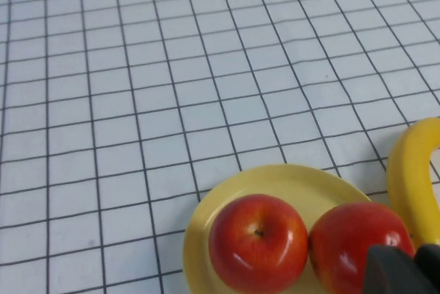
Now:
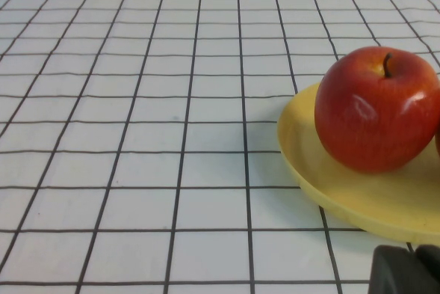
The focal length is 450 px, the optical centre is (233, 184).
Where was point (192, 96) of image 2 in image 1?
[102, 209]
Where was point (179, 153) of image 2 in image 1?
[101, 288]
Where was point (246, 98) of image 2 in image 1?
[153, 202]
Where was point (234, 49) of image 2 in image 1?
[132, 132]
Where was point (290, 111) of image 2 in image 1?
[193, 229]
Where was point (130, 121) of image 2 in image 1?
[50, 255]
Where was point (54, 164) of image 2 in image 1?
out of view
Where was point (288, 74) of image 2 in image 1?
[187, 161]
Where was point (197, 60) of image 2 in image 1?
[99, 154]
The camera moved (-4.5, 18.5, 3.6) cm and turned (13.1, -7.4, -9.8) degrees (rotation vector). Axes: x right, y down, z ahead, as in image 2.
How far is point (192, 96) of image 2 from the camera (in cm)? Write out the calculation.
Same point in image 1: (102, 209)
Lens distortion: small
Without the rotation = (102, 209) rotated by (-13.1, 7.4, 9.8) degrees = (149, 294)
Disparity in y = 294 - 96 = 198 px
Pixels from centre = 294 - 184 = 110 px
Depth = (focal length · move down - pixels from centre · move ahead) / disparity = (450 · 18.5 - 110 · 3.6) / 198 = (8325 - 396) / 198 = 7929 / 198 = 40.0 cm
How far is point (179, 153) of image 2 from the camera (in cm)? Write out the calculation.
Same point in image 1: (101, 288)
Lens distortion: small
Without the rotation = (101, 288) rotated by (-13.1, 7.4, 9.8) degrees = (129, 378)
Disparity in y = 378 - 153 = 225 px
Pixels from centre = 378 - 184 = 194 px
Depth = (focal length · move down - pixels from centre · move ahead) / disparity = (450 · 18.5 - 194 · 3.6) / 225 = (8325 - 698.4) / 225 = 7626.6 / 225 = 33.9 cm
